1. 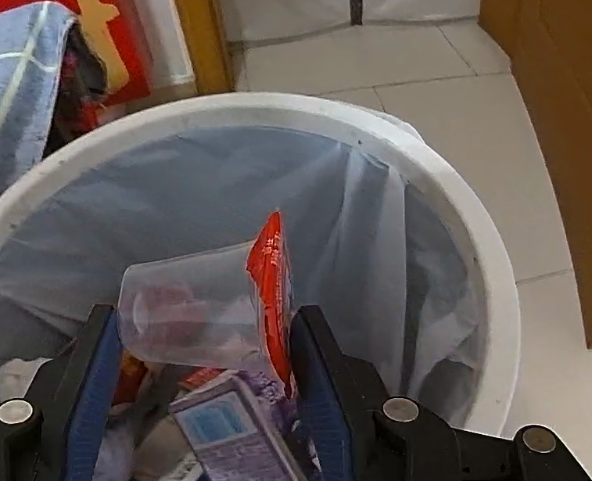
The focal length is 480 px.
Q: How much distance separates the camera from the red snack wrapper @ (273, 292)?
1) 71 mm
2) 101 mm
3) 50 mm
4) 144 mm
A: 2)
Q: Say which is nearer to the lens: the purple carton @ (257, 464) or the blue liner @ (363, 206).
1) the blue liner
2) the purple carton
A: 2)
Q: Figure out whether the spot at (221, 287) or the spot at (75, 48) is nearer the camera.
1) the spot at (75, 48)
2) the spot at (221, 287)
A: 2)
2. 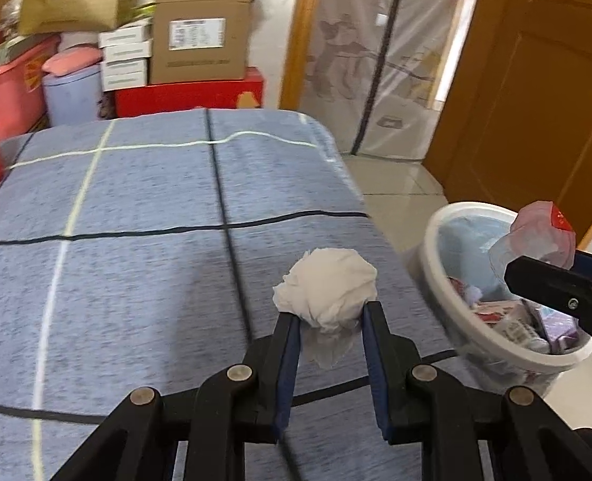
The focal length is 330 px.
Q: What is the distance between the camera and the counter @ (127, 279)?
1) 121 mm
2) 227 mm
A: 2)
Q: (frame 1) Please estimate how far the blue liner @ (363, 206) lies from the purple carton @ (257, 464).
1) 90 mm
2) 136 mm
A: 2)
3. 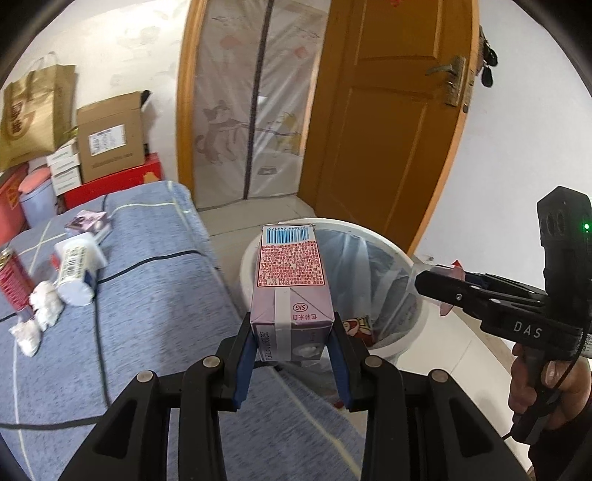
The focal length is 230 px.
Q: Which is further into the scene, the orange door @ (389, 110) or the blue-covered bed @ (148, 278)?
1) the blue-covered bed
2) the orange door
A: 2)
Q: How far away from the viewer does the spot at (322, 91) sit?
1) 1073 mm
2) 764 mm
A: 1)
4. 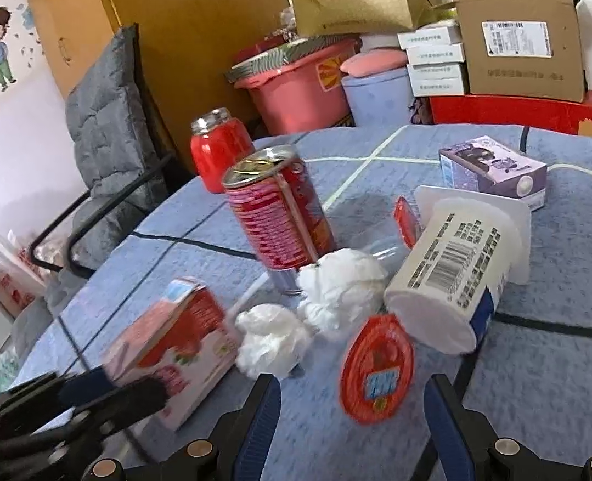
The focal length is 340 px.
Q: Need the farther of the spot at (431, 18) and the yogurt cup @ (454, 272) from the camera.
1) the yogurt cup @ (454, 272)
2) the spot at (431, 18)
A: 2)
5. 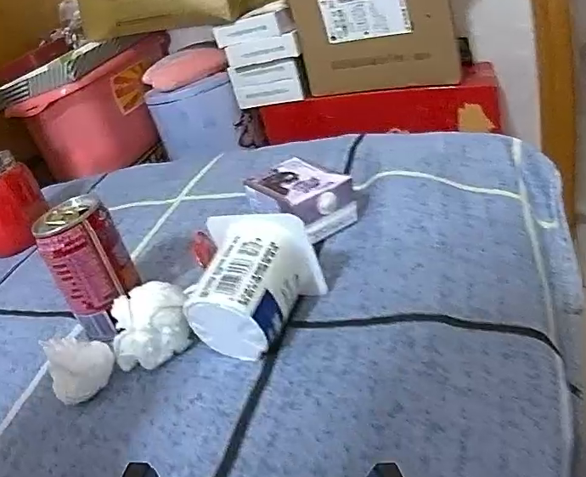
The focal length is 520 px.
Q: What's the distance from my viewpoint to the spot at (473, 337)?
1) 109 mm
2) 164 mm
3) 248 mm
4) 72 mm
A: 3)
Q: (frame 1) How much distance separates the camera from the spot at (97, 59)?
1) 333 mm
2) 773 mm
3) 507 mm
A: 3)
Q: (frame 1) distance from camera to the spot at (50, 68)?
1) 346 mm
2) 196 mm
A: 1)
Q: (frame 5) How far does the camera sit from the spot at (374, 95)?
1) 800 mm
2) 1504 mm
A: 1)
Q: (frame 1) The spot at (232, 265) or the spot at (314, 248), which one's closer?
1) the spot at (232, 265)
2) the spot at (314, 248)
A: 1)
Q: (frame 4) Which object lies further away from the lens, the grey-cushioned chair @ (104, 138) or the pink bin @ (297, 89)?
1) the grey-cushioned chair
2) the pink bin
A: 2)
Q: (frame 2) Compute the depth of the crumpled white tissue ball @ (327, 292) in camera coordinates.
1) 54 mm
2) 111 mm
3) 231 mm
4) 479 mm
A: 2)
